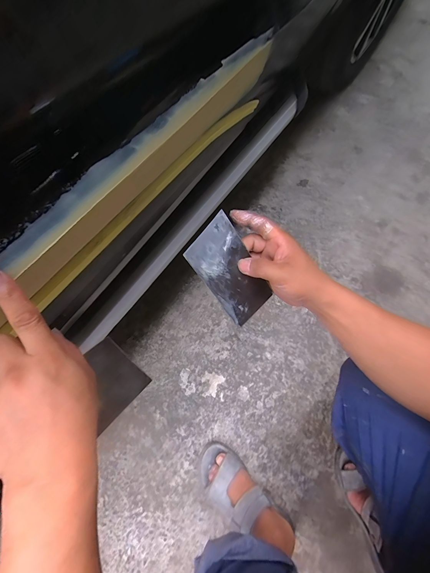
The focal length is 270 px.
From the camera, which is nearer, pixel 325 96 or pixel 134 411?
pixel 134 411

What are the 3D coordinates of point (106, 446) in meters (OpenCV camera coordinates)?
(-0.270, 0.399, 0.664)

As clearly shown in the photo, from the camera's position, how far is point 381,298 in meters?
0.789

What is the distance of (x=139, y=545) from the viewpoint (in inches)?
23.82

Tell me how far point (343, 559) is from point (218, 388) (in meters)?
0.459

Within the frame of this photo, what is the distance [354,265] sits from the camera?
0.831 metres

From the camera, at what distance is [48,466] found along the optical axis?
18.7 cm

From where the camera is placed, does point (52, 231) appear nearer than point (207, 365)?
Yes

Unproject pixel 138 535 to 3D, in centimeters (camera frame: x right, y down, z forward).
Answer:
(-17.5, 57.0, 61.0)

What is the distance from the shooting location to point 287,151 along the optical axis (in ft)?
3.247

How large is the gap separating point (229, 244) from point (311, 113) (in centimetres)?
90.0

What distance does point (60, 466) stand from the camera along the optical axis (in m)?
0.189

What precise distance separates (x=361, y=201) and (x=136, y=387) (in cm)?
97.2

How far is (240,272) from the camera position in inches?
13.55

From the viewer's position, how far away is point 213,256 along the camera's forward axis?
328mm

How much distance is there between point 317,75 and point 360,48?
1.152 ft

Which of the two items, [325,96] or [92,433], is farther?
[325,96]

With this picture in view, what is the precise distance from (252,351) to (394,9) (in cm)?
101.7

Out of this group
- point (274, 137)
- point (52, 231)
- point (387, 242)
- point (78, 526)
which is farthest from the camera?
point (387, 242)

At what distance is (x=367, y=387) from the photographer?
40.9 centimetres

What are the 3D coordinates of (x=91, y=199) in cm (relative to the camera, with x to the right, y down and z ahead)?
(-11.3, -8.0, 24.5)

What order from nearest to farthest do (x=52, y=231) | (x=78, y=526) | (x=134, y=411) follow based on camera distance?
1. (x=78, y=526)
2. (x=52, y=231)
3. (x=134, y=411)

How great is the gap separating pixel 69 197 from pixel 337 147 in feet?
3.531
